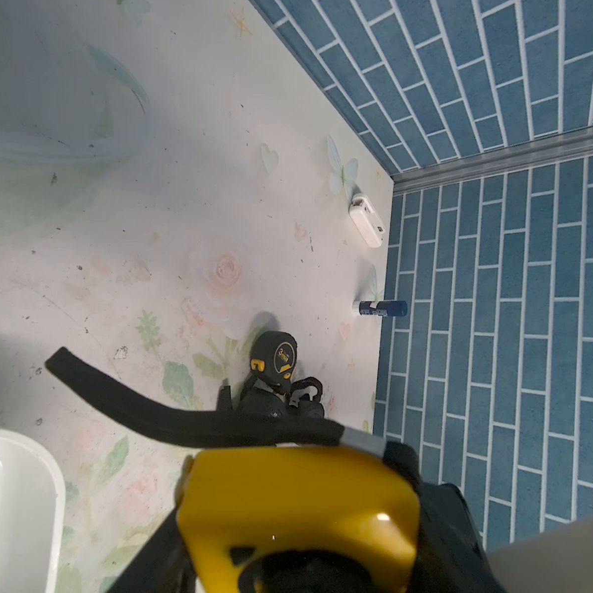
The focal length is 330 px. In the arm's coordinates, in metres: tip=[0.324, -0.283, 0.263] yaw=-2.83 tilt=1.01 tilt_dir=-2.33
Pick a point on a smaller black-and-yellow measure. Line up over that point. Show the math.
Smaller black-and-yellow measure: at (272, 358)
Where the gripper would land: (18, 382)
Offset right in the picture ≈ 0.233 m
Offset up in the picture ≈ -0.013 m, ignoring height (the point only appears above the landing spot because of the viewpoint)
Picture right, in the arm's axes = (cos(yaw), sin(yaw)) = (cos(-2.83), sin(-2.83)) = (-0.952, -0.307)
Picture up, in the arm's axes = (-sin(yaw), cos(yaw)) = (0.307, -0.952)
Move = offset right × picture right + offset up × picture up = 0.233 × (-0.952, -0.307) + (-0.013) × (0.307, -0.952) = (-0.226, -0.059) m
Target = tip + move = (0.324, -0.283) + (-0.226, -0.059) = (0.098, -0.342) m
Length of the move = √((-0.226)² + (-0.059)²) = 0.234 m
Already lined up (within 0.02 m)? 0.234 ≥ 0.02, so no
